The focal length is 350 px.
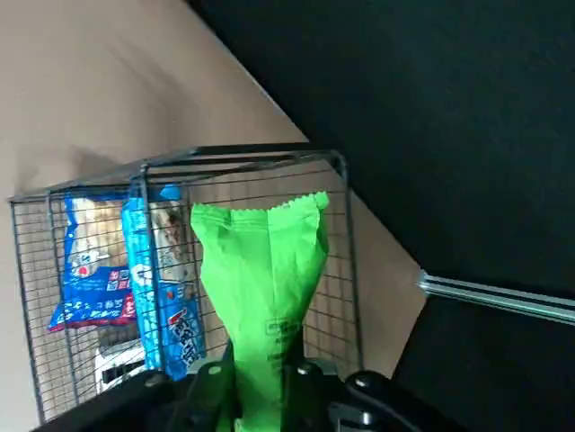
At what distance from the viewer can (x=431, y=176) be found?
63.1cm

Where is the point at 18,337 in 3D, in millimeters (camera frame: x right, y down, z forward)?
(-358, 158, 457)

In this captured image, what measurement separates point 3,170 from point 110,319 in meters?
0.238

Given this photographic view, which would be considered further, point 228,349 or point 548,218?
point 548,218

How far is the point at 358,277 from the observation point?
810 millimetres

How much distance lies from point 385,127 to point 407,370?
0.612m

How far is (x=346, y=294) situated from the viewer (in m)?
0.794

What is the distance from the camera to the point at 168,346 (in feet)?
1.200

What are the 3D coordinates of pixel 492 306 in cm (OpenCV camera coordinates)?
(47.5, 20.7, 80.4)

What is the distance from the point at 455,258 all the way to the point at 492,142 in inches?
14.97

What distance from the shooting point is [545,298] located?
2.357ft

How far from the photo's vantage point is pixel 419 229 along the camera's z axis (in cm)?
79.5

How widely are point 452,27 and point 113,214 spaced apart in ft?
1.610

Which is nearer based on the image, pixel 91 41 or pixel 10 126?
pixel 10 126

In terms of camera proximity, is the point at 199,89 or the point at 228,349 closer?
the point at 228,349

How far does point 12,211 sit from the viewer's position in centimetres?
45.2

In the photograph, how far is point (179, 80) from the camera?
57.8 centimetres

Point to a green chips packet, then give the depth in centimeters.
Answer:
[260, 271], 12.6 centimeters
